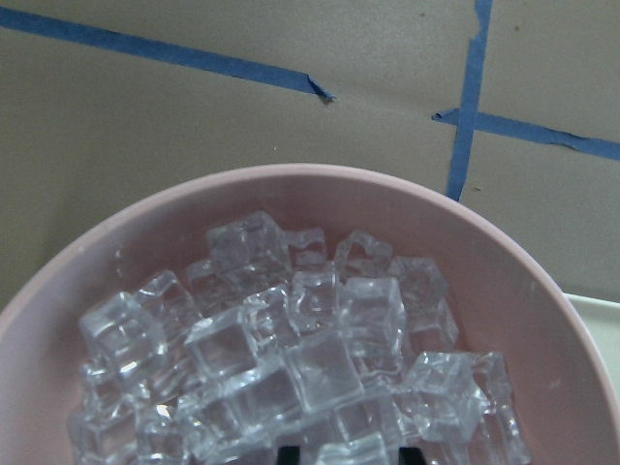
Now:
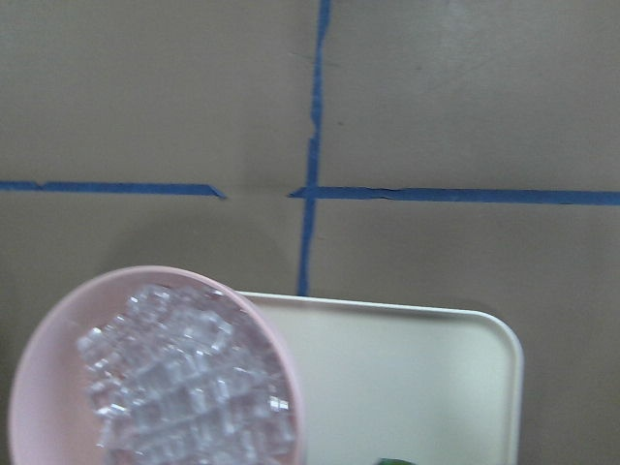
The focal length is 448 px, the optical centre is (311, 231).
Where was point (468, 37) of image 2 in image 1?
out of view
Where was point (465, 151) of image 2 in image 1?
out of view
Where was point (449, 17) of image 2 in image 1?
out of view
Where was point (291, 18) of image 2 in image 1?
out of view
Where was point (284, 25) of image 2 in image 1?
out of view
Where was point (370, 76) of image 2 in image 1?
out of view
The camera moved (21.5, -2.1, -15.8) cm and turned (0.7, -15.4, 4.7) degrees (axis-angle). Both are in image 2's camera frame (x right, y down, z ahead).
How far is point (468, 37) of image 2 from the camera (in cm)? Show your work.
Same point in image 1: out of view, so can't triangulate
Depth by eye ≈ 35.4 cm
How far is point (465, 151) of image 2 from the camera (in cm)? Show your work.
Same point in image 1: out of view, so can't triangulate
Depth by eye ≈ 35.0 cm
